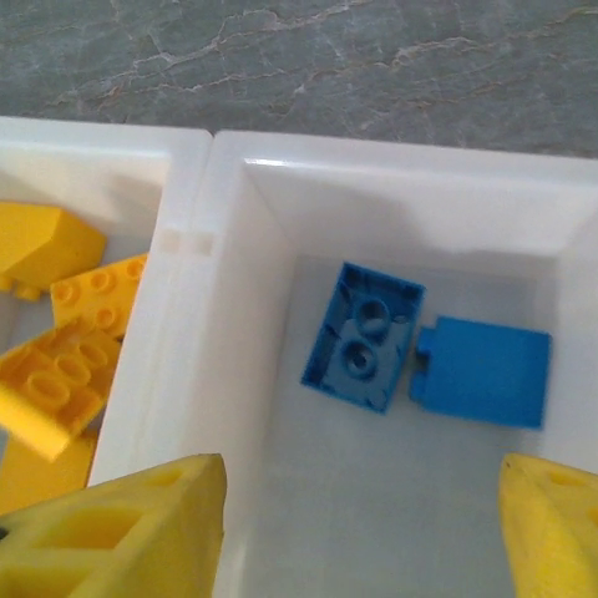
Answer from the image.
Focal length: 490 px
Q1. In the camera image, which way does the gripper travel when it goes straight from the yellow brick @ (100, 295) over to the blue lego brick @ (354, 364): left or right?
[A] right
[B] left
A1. [A]

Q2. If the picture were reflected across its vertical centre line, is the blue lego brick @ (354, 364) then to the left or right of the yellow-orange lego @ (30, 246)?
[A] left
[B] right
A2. [A]

